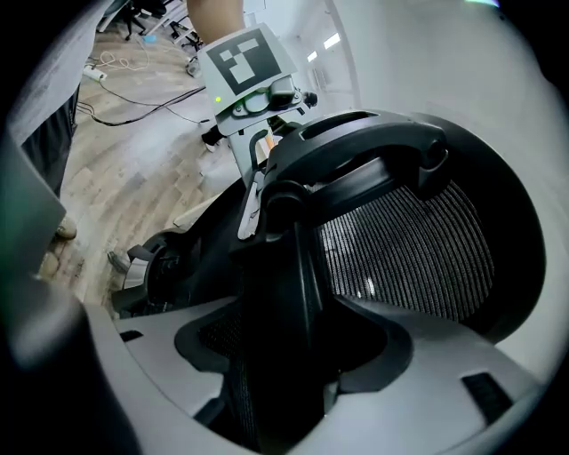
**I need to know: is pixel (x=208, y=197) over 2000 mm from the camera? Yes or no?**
No.

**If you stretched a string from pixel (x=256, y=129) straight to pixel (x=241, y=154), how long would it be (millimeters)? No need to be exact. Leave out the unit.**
38

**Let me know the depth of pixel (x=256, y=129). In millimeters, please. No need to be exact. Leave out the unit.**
149

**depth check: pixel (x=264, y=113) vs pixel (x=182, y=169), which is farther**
pixel (x=182, y=169)

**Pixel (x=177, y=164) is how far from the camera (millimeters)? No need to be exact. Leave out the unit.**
1225

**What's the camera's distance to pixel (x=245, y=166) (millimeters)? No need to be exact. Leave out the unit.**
168

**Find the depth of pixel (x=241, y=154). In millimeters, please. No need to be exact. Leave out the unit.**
161

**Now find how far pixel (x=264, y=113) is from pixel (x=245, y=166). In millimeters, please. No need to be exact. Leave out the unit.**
73

